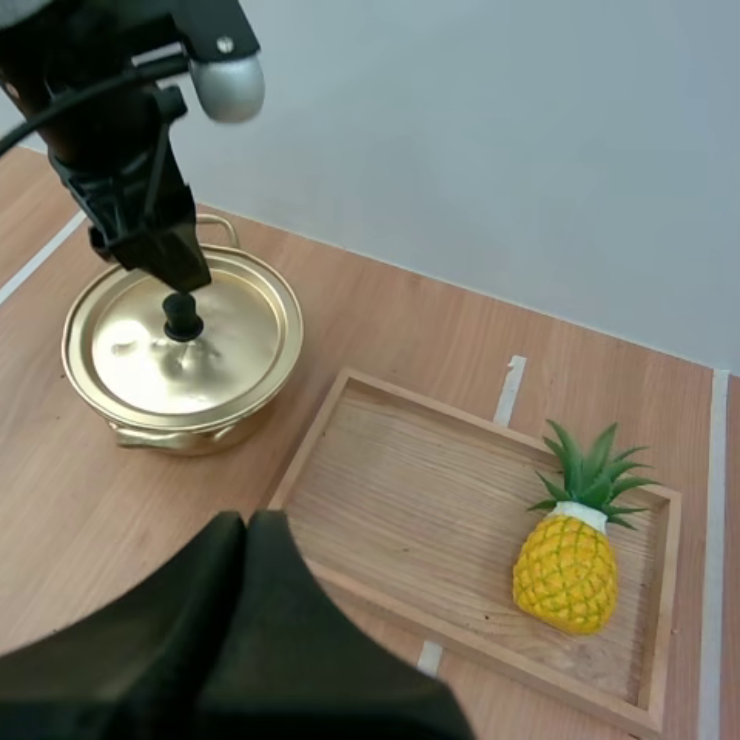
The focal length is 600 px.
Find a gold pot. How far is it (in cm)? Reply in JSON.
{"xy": [195, 396], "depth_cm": 39.8}
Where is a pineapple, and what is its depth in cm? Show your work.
Position in the image: (565, 574)
Edge pixels: (559, 628), (607, 427)
Size in pixels = sqrt((607 - 559)^2 + (628 - 427)^2) = 207 px
Real size: about 12.9 cm
Depth = focal length * real size / size in pixels = 600 * 12.9 / 207 = 37.4 cm
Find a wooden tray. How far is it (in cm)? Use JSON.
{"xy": [407, 492], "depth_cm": 43.2}
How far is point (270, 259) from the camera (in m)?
0.58
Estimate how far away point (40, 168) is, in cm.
64.5
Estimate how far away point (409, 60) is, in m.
0.42
